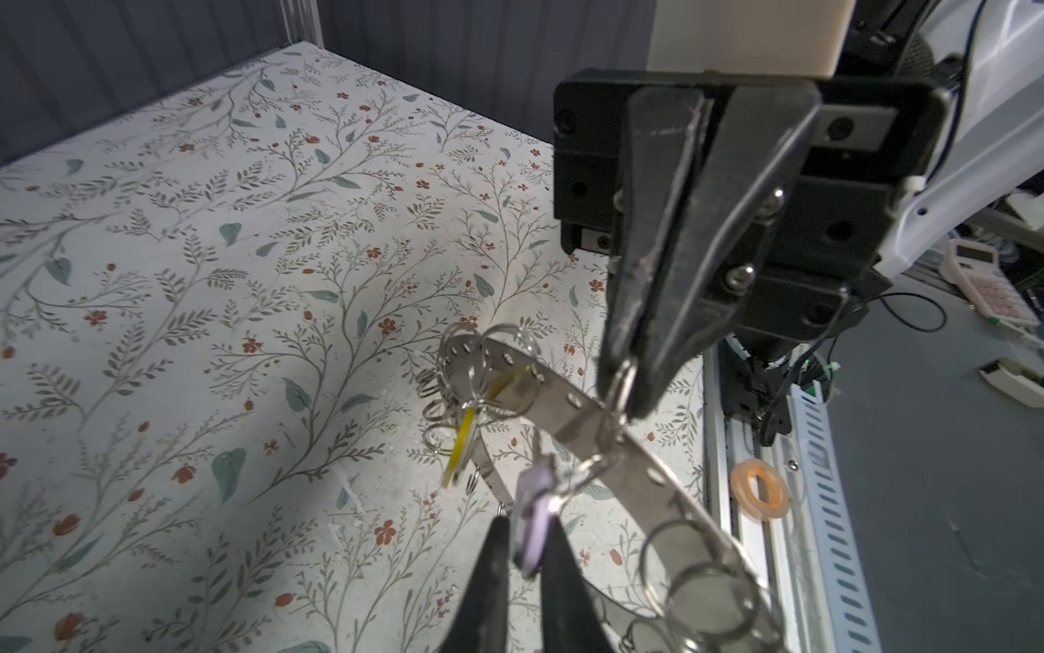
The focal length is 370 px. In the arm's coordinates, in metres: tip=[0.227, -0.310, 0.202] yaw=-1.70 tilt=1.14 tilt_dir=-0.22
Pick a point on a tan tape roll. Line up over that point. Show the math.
Tan tape roll: at (752, 470)
Going straight down, the gripper lands at: (519, 538)
Gap right in the image ≈ 0.253 m
Gap up in the image ≈ 0.090 m
Image right, in the arm's axes = (cos(yaw), sin(yaw)) = (cos(-1.70), sin(-1.70)) = (-0.129, -0.992)
Image up, in the arm's axes = (-sin(yaw), cos(yaw)) = (0.992, -0.129)
Move = gap right · image right + gap up · image up = 0.253 · (-0.129, -0.992) + 0.090 · (0.992, -0.129) = (0.057, -0.263) m
Goal = tip + move = (0.227, -0.310) + (0.057, -0.263) = (0.284, -0.573) m
Distance to move = √(0.057² + (-0.263)²) = 0.269 m
Lined up to begin with (within 0.02 m)? 0.269 ≥ 0.02, so no
